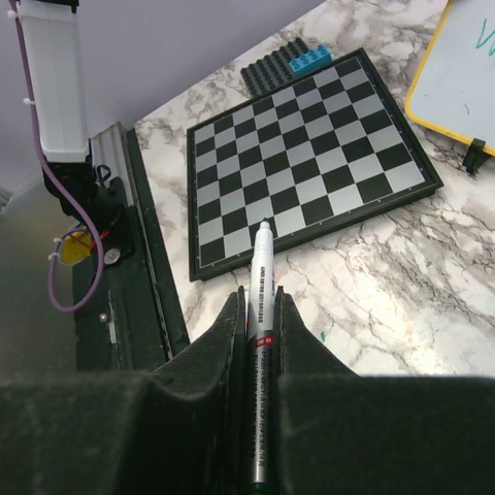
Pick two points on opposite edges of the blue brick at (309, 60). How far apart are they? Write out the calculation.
Physical size: about 6.2 cm
Edge pixels: (293, 69), (328, 52)
Apparent size = sqrt((328 - 293)^2 + (69 - 52)^2) = 39 px
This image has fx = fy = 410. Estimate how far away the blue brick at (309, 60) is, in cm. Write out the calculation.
Depth = focal length * physical size / apparent size = 410 * 6.2 / 39 = 65.2 cm
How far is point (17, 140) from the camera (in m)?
0.799
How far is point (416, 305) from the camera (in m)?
0.399
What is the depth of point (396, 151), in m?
0.488
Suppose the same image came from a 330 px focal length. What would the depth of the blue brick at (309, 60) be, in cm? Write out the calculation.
Depth = focal length * physical size / apparent size = 330 * 6.2 / 39 = 52.5 cm
